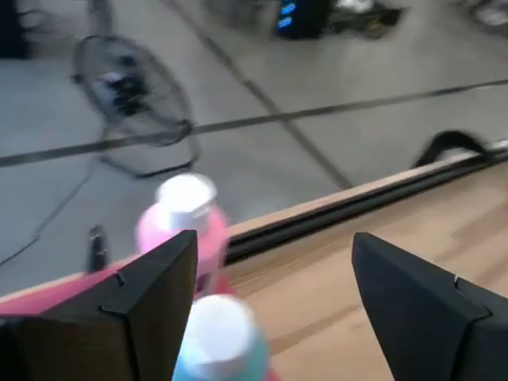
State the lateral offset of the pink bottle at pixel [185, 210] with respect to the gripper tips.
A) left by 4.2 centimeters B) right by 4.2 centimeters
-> A
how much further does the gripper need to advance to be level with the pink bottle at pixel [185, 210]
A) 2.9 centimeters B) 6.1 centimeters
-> B
